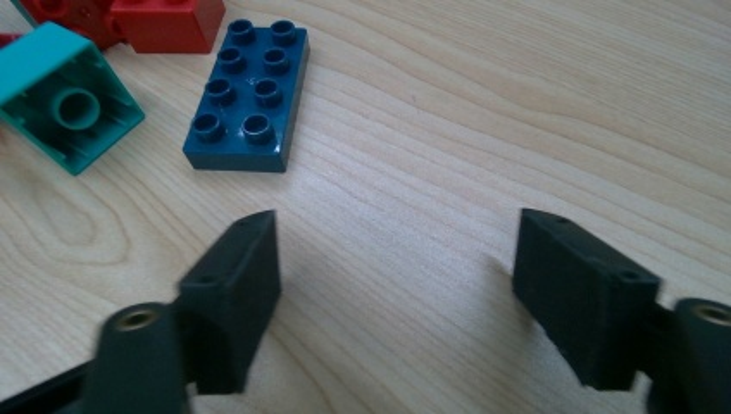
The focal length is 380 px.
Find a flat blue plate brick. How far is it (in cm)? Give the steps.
Position in the image: (245, 95)
Edge pixels: (205, 87), (296, 105)
Span in the image = sqrt((296 - 205)**2 + (105 - 87)**2) = 93 px
Real span ~ 3.1 cm
Distance from the camera = focal length * real span / span in the image = 380 * 3.1 / 93 = 12.7 cm
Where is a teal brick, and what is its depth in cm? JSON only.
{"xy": [64, 95], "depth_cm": 11.4}
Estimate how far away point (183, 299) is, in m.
0.06
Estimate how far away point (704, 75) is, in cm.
14.8
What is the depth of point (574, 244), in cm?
7.1
